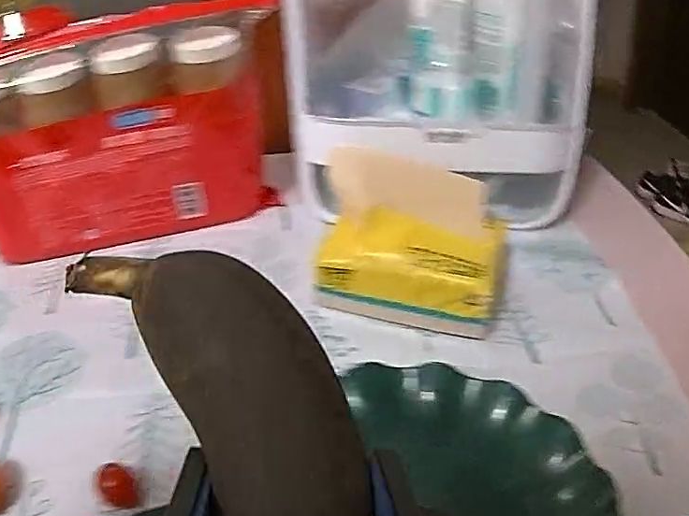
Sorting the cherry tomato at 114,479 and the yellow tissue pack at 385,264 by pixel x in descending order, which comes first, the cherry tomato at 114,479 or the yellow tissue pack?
The yellow tissue pack

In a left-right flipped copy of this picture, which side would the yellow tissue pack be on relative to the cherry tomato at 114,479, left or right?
Left

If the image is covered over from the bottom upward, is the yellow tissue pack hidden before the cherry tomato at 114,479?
No

